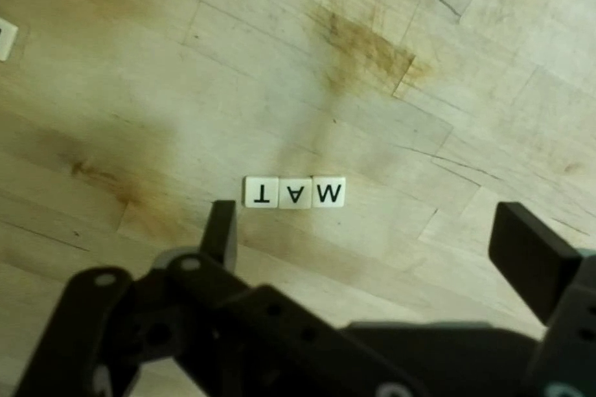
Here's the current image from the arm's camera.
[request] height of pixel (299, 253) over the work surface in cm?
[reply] Roughly 0.0 cm
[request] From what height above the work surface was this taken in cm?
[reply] Roughly 24.5 cm
